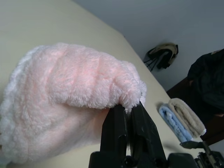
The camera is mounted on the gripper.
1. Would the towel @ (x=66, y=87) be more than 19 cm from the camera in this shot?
No
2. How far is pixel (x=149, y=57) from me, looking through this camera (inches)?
Approx. 77.6 in
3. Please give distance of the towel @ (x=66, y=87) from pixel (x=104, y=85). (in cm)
Approx. 2.5 cm
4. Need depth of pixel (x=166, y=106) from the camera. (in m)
Approx. 0.577 m
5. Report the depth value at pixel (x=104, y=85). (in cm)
Approx. 9.6 cm
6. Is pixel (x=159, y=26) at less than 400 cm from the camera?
Yes
